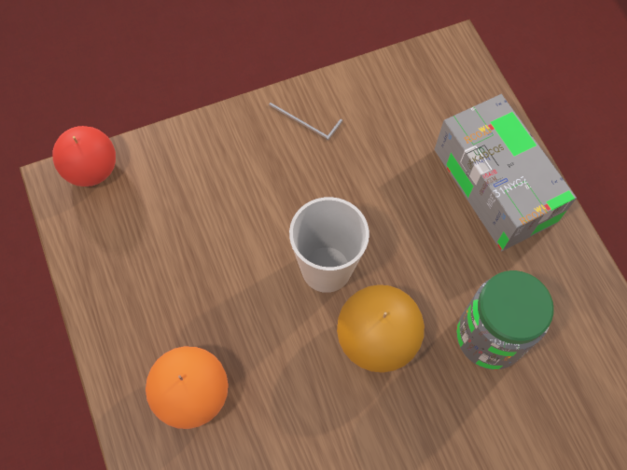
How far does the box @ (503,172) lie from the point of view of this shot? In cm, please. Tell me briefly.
Maybe 74.1 centimeters.
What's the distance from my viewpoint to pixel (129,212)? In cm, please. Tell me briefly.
78.8 centimeters, roughly.
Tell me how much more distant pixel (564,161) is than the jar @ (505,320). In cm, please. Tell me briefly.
Close to 123.5 centimeters.
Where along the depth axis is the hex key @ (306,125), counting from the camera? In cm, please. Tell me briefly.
Approximately 82.7 centimeters.
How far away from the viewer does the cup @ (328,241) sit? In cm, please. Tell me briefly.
Somewhere near 76.0 centimeters.
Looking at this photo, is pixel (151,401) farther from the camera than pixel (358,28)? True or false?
false
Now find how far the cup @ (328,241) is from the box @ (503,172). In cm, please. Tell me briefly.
About 18.7 centimeters apart.
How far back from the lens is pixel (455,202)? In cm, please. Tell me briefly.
Its depth is about 79.6 centimeters.
